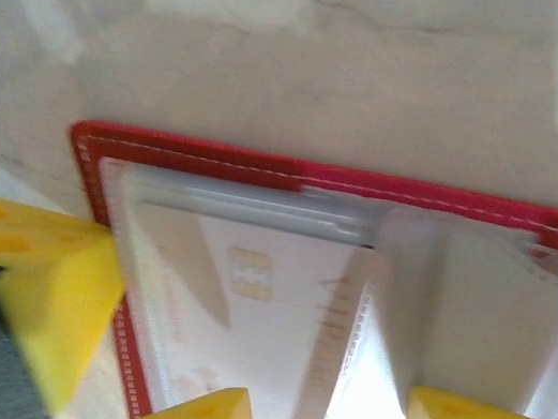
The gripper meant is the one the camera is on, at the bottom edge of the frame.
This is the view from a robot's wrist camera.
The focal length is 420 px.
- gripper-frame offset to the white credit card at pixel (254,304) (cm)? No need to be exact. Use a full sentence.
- In the tool frame, the white credit card at pixel (254,304) is offset from the fingertips by 2 cm to the left, 2 cm up and 1 cm forward.
